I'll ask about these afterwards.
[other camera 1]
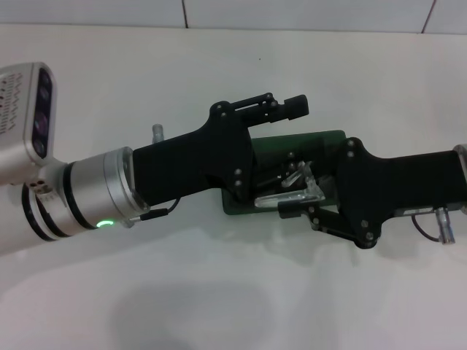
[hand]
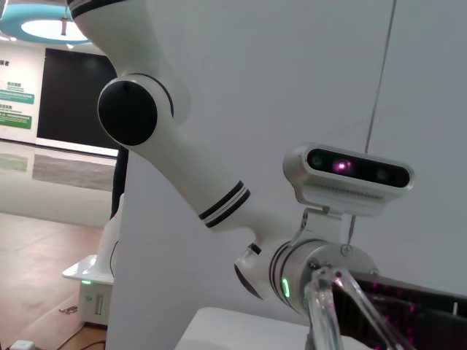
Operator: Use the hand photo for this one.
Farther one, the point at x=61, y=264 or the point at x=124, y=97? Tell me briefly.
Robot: The point at x=61, y=264 sits farther back.
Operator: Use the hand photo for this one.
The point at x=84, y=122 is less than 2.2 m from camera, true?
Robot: no
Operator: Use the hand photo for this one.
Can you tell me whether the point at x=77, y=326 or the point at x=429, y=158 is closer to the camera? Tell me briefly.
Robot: The point at x=429, y=158 is closer.
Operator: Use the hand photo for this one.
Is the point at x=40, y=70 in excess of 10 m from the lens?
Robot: no
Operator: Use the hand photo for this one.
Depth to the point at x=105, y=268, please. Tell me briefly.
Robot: About 1.86 m.
